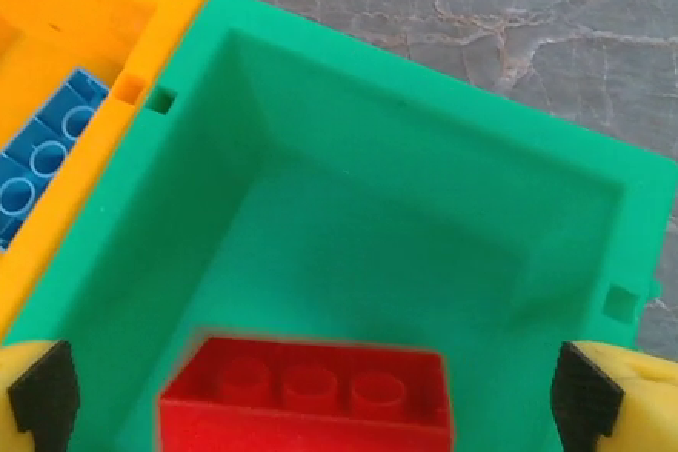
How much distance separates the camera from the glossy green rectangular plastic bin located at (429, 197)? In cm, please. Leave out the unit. 18.7
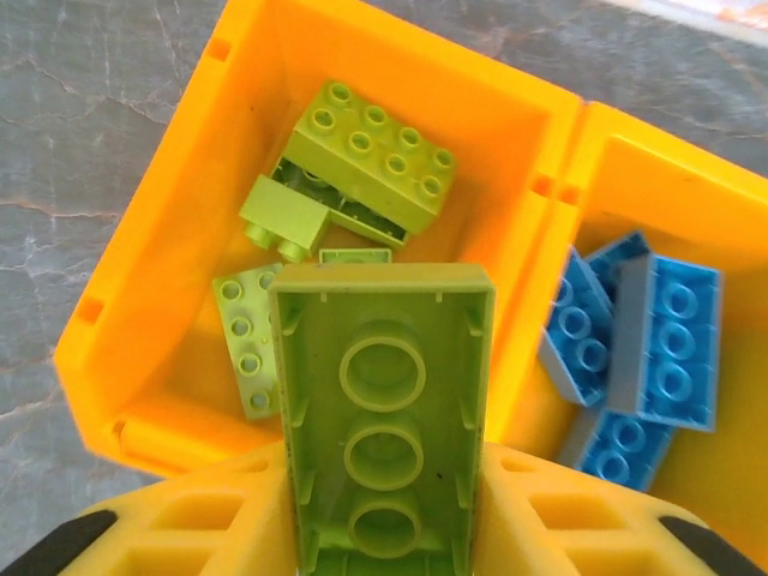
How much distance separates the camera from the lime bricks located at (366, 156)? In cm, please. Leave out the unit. 17.9
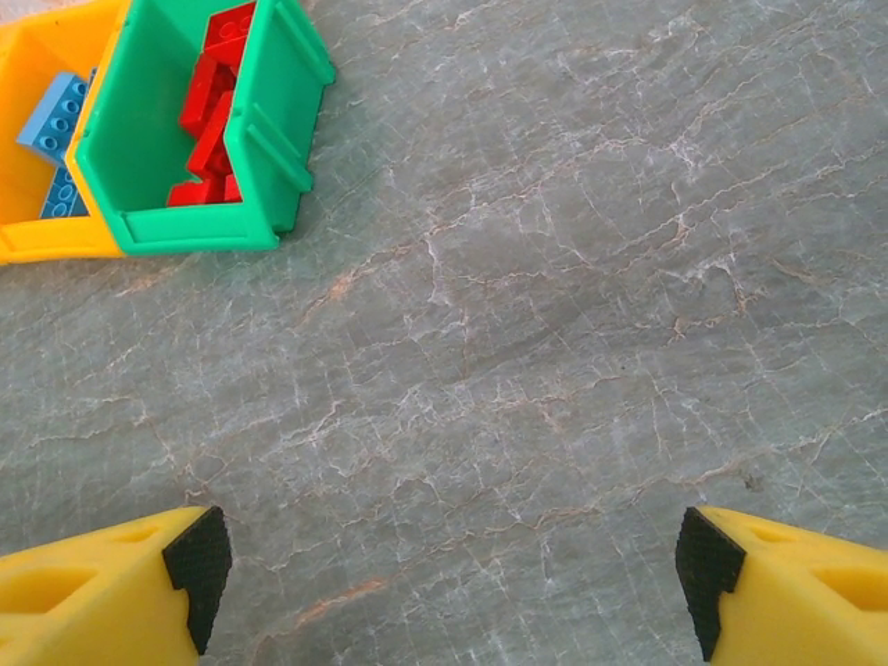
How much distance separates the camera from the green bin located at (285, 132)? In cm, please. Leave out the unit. 34.1
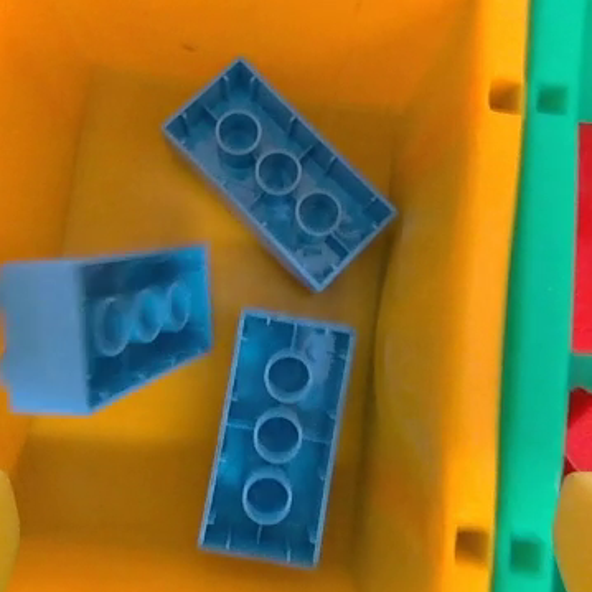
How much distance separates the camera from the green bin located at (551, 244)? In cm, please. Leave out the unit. 12.8
